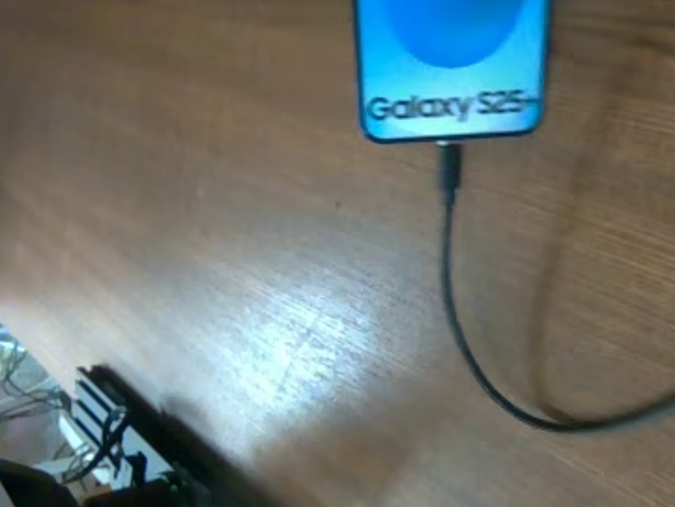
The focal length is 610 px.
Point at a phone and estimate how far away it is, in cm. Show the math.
Pixel: (451, 45)
Edges: (358, 67), (545, 67)
Apparent size = 545 − 358 = 187 px
Real size ≈ 7.1 cm
Depth = focal length × real size / apparent size = 610 × 7.1 / 187 = 23.2 cm
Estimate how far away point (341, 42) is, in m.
0.35
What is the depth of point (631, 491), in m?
0.26
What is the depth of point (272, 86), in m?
0.39
